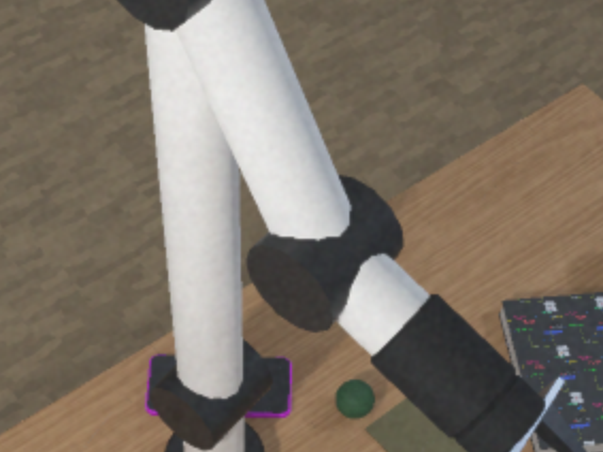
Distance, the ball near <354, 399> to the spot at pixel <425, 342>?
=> 0.44 meters
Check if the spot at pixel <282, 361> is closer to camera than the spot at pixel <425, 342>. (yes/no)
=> no
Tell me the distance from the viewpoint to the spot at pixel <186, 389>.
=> 1.08 meters
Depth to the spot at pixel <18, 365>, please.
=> 2.28 meters
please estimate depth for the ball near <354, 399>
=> 1.26 meters
